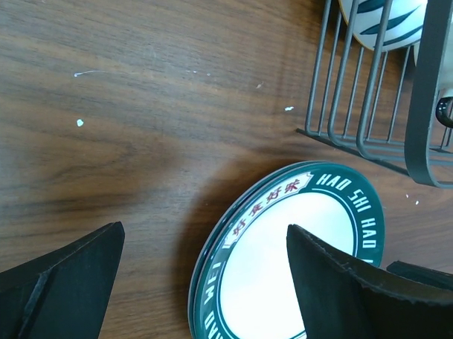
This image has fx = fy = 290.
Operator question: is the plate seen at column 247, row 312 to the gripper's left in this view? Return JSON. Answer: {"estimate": false}
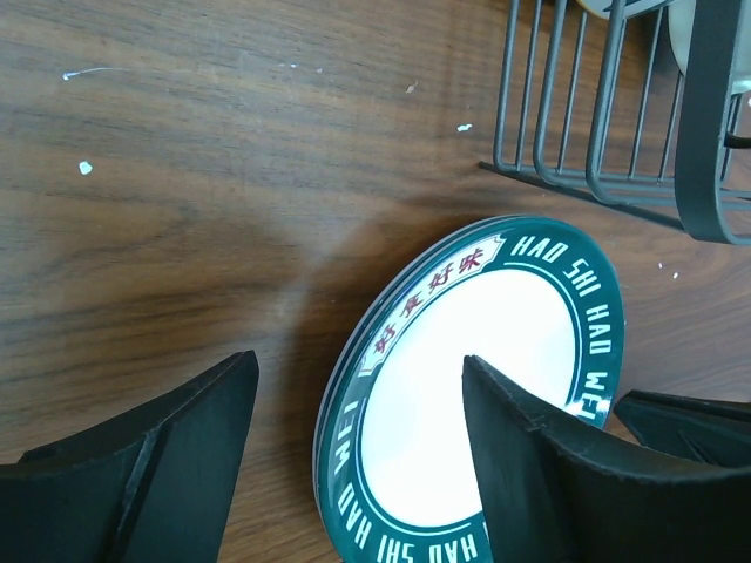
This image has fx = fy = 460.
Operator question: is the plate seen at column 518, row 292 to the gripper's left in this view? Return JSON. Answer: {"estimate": false}
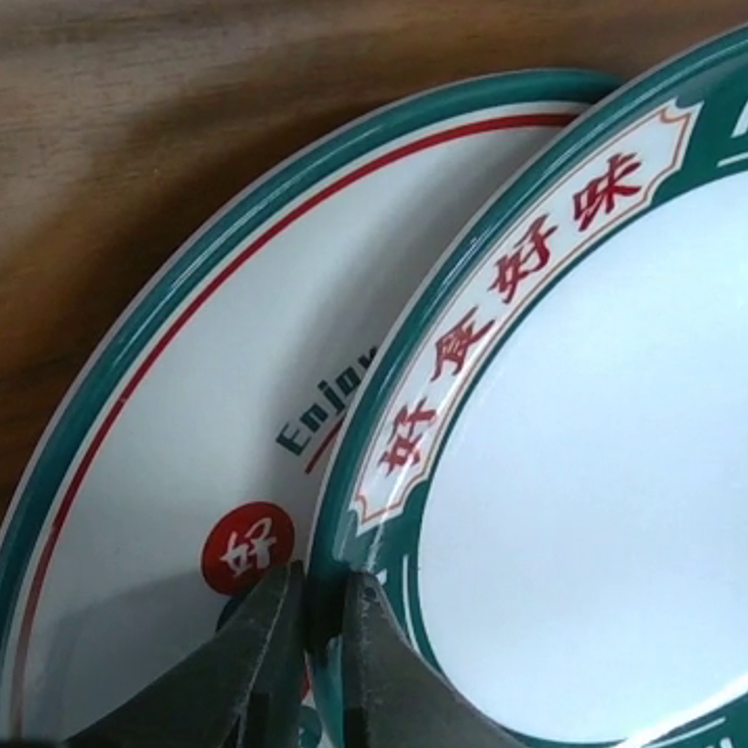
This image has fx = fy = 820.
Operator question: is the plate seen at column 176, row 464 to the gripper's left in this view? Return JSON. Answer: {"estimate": true}
